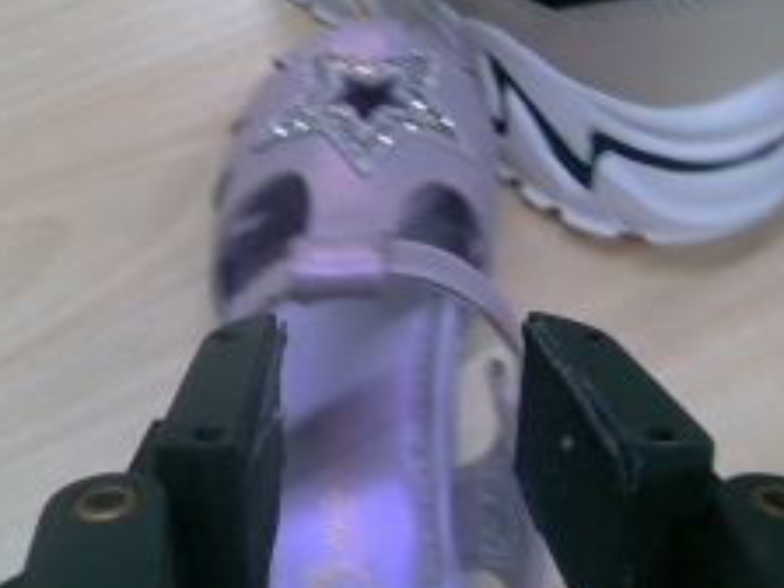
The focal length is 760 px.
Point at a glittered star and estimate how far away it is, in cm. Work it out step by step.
Pixel: (369, 103)
Edges: (281, 113), (439, 113)
Size in the image = 439 - 281 = 158 px
Physical size ≈ 3.7 cm
Depth = focal length * physical size / size in the image = 760 * 3.7 / 158 = 17.8 cm
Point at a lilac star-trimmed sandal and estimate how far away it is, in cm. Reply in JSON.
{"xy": [358, 197], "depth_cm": 16.2}
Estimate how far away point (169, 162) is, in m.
0.219
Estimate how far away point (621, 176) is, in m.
0.186
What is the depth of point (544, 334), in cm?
9.8
